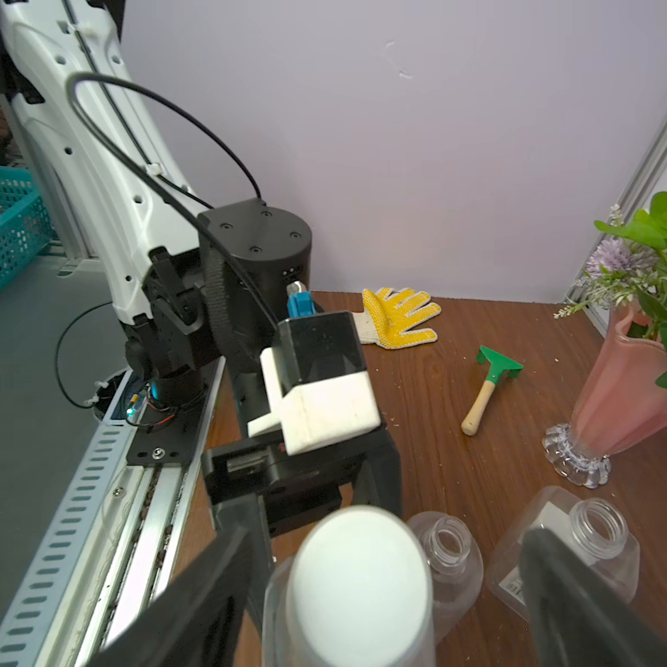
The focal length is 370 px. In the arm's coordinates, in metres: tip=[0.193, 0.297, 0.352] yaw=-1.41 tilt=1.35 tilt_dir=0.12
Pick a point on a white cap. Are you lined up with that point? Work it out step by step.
White cap: pixel (361, 589)
Spot straight below the gripper: (371, 553)
Offset right in the picture ≈ -0.003 m
Offset up in the picture ≈ -0.008 m
Picture right, in the arm's axes = (cos(yaw), sin(yaw)) = (cos(-1.41), sin(-1.41)) = (0.160, -0.987)
Picture up, in the arm's axes = (-sin(yaw), cos(yaw)) = (0.987, 0.160)
Move = offset right · picture right + offset up · picture up = -0.003 · (0.160, -0.987) + (-0.008) · (0.987, 0.160) = (-0.008, 0.002) m
Goal = tip + move = (0.193, 0.297) + (-0.008, 0.002) = (0.185, 0.299) m
Distance to move = √((-0.008)² + 0.002²) = 0.008 m
Lined up (within 0.02 m)? 0.008 < 0.02, so yes
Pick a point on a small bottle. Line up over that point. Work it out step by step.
Small bottle: pixel (453, 554)
Spot straight below the gripper: (371, 553)
Offset right in the picture ≈ 0.089 m
Offset up in the picture ≈ 0.076 m
Picture right, in the arm's axes = (cos(yaw), sin(yaw)) = (cos(-1.41), sin(-1.41)) = (0.160, -0.987)
Picture up, in the arm's axes = (-sin(yaw), cos(yaw)) = (0.987, 0.160)
Move = offset right · picture right + offset up · picture up = 0.089 · (0.160, -0.987) + 0.076 · (0.987, 0.160) = (0.089, -0.076) m
Goal = tip + move = (0.193, 0.297) + (0.089, -0.076) = (0.282, 0.221) m
Distance to move = √(0.089² + (-0.076)²) = 0.117 m
Already lined up (within 0.02 m)? 0.117 ≥ 0.02, so no
